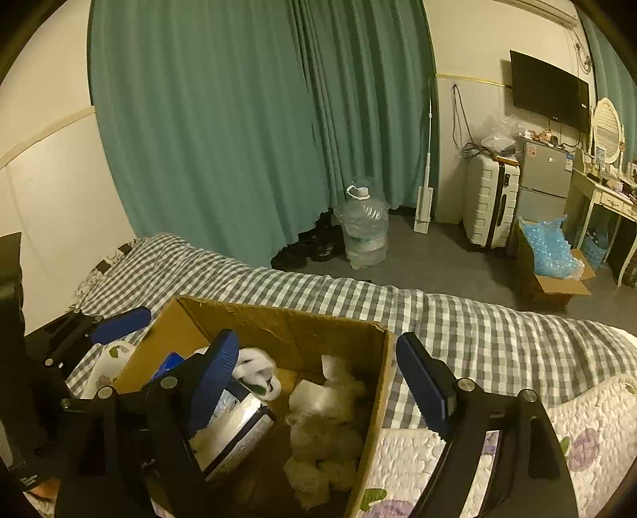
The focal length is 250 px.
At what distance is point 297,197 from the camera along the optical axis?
5.165 feet

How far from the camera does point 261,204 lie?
1282 millimetres

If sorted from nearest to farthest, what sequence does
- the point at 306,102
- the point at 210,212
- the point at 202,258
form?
the point at 202,258 < the point at 210,212 < the point at 306,102

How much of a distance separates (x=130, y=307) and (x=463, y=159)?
1.917 m

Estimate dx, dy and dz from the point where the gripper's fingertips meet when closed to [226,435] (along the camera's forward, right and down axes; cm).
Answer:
(0.9, -6.7, 8.4)

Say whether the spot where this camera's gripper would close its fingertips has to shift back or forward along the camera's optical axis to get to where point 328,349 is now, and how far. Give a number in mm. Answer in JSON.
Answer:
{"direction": "forward", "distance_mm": 76}

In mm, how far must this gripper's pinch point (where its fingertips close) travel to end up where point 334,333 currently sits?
63

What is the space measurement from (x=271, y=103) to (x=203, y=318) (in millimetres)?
1357

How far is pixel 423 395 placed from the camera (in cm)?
7.9

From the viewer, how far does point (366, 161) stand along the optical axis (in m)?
1.772

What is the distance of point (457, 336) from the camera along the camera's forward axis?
23.9cm

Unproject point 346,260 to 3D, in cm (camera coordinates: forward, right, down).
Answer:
(152.0, 17.9, -4.4)

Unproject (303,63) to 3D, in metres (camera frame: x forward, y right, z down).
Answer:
(1.317, -0.105, -1.475)

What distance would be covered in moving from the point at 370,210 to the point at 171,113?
1083 millimetres

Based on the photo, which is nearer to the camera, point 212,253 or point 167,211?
point 212,253

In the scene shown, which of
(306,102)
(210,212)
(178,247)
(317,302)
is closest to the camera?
(317,302)

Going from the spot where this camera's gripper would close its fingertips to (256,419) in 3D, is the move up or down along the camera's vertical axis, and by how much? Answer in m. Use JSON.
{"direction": "down", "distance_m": 0.079}

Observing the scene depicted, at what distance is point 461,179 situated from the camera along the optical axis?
147.9cm

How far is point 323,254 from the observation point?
60.66 inches

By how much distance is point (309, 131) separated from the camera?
158.9 cm

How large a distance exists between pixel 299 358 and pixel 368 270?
4.047ft

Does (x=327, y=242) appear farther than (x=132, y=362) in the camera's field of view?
Yes

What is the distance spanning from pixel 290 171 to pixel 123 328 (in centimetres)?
147.0

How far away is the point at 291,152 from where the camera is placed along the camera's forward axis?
1429mm

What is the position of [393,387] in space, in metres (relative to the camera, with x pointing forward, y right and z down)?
(0.226, 0.079, 0.124)

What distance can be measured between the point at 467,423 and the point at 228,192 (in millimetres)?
1157

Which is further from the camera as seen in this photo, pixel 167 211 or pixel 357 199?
pixel 357 199
